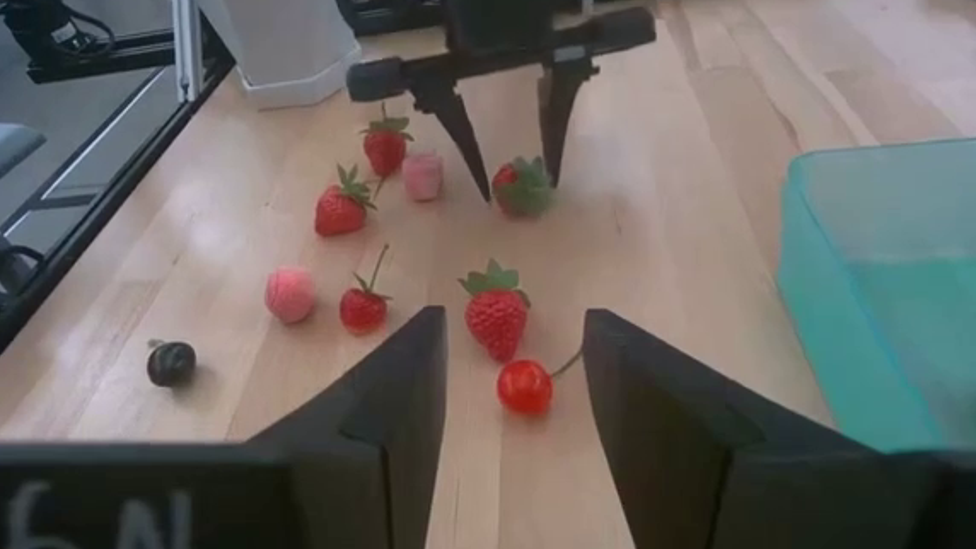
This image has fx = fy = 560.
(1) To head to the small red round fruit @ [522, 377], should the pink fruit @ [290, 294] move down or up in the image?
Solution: Down.
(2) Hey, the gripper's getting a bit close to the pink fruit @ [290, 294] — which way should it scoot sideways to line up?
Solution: Left.
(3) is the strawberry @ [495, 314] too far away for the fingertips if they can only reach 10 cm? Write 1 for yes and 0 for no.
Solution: 1
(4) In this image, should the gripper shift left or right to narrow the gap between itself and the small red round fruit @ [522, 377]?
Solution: Right.
